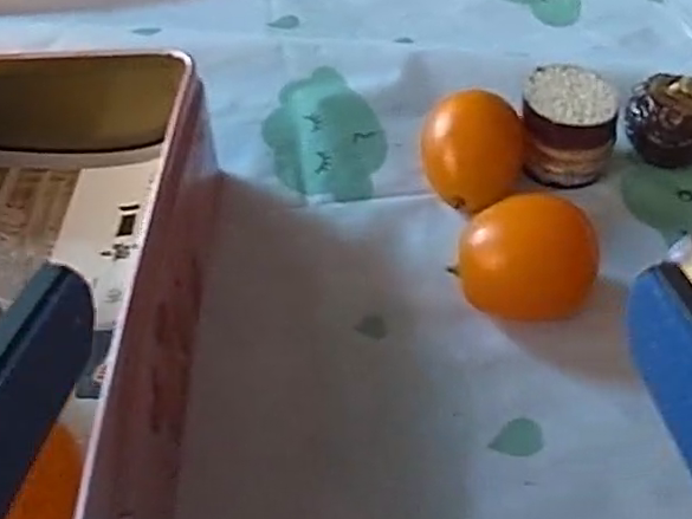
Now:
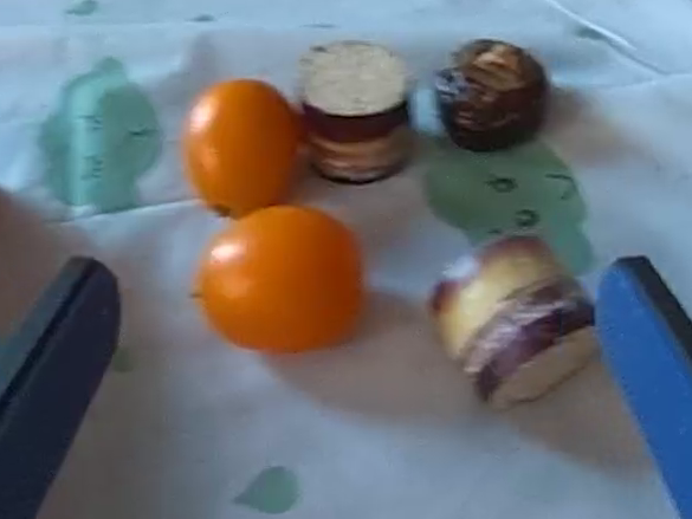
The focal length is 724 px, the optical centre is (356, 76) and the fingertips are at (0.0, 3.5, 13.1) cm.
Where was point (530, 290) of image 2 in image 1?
out of view
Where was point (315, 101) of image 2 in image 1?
[542, 111]
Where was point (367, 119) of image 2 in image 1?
[587, 130]
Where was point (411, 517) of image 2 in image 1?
[640, 461]
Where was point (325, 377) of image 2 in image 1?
[559, 345]
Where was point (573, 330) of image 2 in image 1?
out of view
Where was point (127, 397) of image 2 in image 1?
[384, 358]
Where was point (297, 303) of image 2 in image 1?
[542, 278]
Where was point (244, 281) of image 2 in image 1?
[499, 257]
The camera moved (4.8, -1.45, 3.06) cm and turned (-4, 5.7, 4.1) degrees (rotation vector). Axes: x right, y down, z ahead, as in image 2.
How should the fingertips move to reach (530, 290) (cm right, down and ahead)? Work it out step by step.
Match in image 1: out of view, so can't triangulate
Estimated depth ~ 14.2 cm
Right of the camera ~ 3.6 cm
Down from the camera ~ 4.4 cm
From the fingertips = (right, down, depth) - fingertips = (3.6, 4.4, 14.2) - (0.0, 3.5, 13.1) = (3.6, 0.9, 1.1) cm
Between the fingers? maybe
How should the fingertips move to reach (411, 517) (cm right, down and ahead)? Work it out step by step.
Match in image 1: (640, 461)
Lens distortion: too large to triangulate
Estimated depth ~ 13.1 cm
Right of the camera ~ 1.1 cm
Down from the camera ~ 9.2 cm
From the fingertips = (right, down, depth) - fingertips = (1.1, 9.2, 13.1) - (0.0, 3.5, 13.1) = (1.1, 5.7, 0.0) cm
Between the fingers? no
